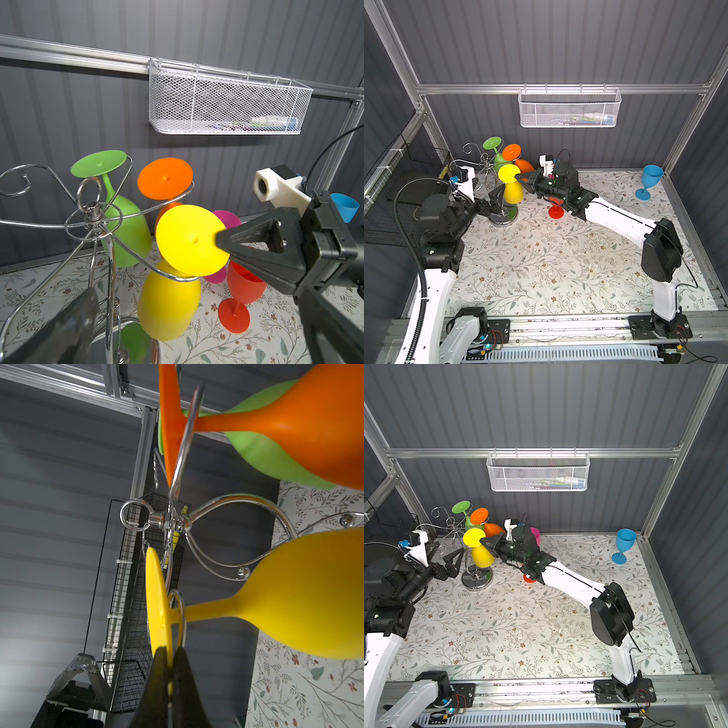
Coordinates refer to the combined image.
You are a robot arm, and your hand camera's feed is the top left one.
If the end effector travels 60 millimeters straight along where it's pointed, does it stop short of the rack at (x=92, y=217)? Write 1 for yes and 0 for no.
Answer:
1
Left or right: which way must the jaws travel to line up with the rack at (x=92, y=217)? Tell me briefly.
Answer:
With the gripper as reference, the rack at (x=92, y=217) sits to the left.
